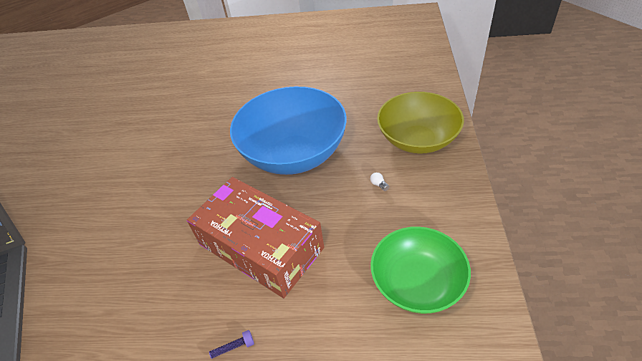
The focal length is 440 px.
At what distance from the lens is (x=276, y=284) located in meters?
0.563

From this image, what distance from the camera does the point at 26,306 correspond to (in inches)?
24.29

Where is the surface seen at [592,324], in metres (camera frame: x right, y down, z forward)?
(0.879, 0.465, 1.428)

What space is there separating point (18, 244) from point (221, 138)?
358 millimetres

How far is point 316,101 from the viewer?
782 millimetres

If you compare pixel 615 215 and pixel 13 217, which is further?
pixel 615 215

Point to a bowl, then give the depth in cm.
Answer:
(420, 269), 59.3 cm

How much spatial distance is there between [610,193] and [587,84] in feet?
2.368

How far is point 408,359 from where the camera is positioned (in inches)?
20.46

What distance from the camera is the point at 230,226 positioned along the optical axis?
59.6 cm

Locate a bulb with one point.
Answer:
(379,181)

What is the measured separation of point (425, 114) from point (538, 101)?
5.463 feet

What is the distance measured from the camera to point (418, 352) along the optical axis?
52.4cm

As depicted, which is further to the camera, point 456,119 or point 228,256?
point 456,119

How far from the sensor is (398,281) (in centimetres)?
58.4

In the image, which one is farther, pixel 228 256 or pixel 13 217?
pixel 13 217

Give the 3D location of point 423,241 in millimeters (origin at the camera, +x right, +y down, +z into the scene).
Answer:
(141, 84, 605)

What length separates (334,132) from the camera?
0.755 metres

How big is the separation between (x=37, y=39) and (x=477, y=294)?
3.973ft

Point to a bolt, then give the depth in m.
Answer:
[233, 344], 0.538 m
